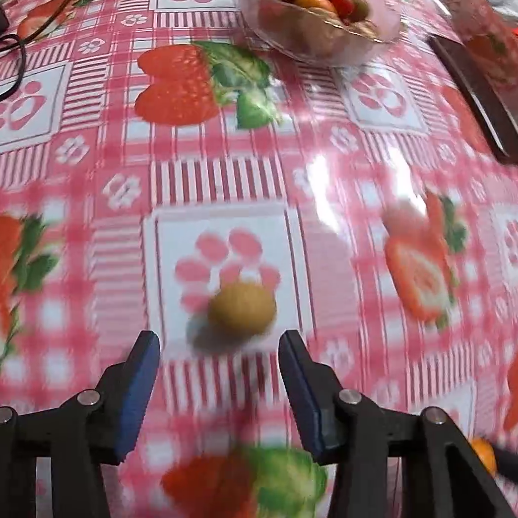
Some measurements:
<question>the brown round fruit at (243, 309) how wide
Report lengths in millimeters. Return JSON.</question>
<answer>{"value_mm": 27}</answer>
